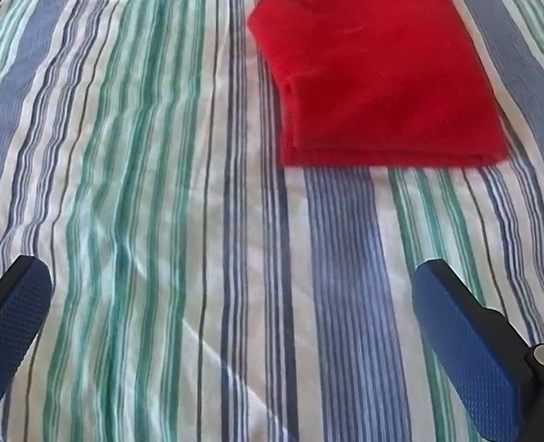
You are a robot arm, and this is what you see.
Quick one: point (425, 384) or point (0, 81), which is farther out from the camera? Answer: point (0, 81)
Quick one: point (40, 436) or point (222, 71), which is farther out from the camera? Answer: point (222, 71)
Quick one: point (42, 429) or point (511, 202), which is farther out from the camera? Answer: point (511, 202)
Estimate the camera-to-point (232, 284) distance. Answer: 285 mm
